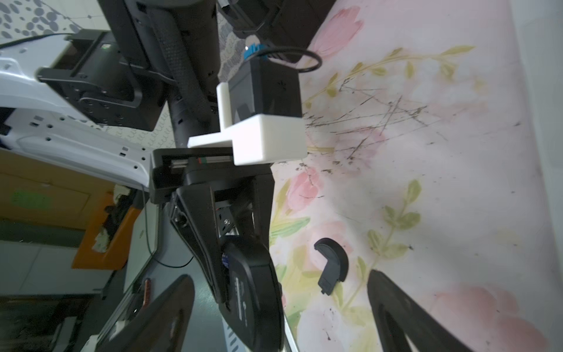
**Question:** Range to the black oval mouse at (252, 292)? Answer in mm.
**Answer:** Close to 104 mm.

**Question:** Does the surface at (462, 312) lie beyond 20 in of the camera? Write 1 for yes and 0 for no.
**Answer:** 0

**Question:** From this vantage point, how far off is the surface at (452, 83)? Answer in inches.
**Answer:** Roughly 8.7 in from the viewpoint.

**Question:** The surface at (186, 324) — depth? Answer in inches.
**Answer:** 3.6 in, roughly.

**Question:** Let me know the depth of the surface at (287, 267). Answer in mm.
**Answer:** 293 mm.

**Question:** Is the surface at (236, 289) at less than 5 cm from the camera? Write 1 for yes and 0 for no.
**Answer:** 0

